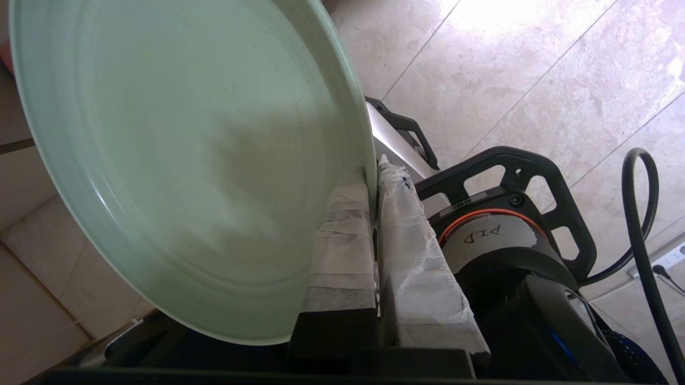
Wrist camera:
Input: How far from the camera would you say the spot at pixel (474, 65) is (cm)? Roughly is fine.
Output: Around 103 centimeters.
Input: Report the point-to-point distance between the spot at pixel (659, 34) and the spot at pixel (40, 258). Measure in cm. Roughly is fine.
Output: Around 254 centimeters.
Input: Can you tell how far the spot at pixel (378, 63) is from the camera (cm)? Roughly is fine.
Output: Around 106 centimeters.
